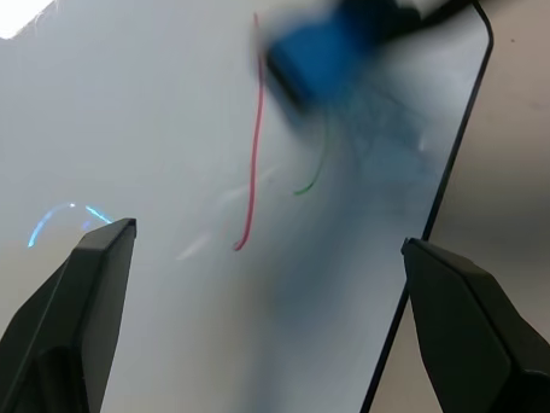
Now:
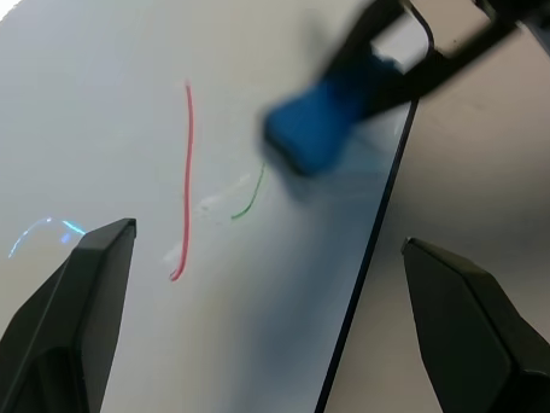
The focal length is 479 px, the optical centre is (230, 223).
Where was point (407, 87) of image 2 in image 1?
moved
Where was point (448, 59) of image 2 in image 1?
moved
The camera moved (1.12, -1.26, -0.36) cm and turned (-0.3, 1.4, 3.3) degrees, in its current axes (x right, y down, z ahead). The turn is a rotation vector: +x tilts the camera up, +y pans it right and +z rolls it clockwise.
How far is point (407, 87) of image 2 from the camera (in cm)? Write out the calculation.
In image 1: it moved, so can't triangulate
Depth ≈ 21.7 cm
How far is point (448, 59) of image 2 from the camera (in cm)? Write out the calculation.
In image 1: it moved, so can't triangulate
Depth ≈ 19.6 cm
